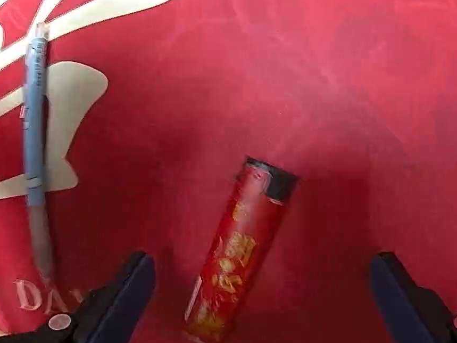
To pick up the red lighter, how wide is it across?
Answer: 2.2 centimeters.
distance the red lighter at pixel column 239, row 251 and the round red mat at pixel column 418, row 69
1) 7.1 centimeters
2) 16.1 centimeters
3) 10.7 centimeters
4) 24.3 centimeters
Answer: 3) 10.7 centimeters
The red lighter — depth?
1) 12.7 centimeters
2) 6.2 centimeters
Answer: 1) 12.7 centimeters
